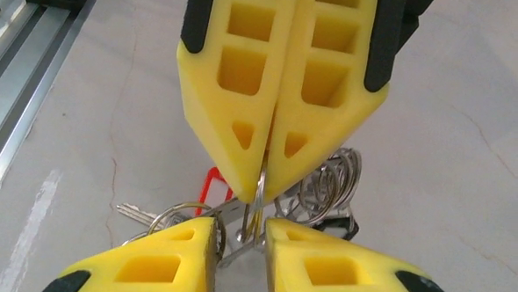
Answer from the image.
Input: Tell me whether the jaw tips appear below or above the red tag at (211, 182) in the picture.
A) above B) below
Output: B
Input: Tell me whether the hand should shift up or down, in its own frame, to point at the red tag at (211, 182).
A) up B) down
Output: B
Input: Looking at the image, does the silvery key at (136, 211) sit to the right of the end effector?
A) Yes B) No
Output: B
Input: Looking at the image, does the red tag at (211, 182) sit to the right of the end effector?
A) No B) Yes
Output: A
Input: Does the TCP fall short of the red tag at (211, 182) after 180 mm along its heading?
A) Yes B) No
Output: B
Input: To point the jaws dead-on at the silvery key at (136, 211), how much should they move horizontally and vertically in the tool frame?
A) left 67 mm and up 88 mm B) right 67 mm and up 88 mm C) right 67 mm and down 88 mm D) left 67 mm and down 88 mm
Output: D
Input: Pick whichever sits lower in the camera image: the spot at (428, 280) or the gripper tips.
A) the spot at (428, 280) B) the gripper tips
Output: A
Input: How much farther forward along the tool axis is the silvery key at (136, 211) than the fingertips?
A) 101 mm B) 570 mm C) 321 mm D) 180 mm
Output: A
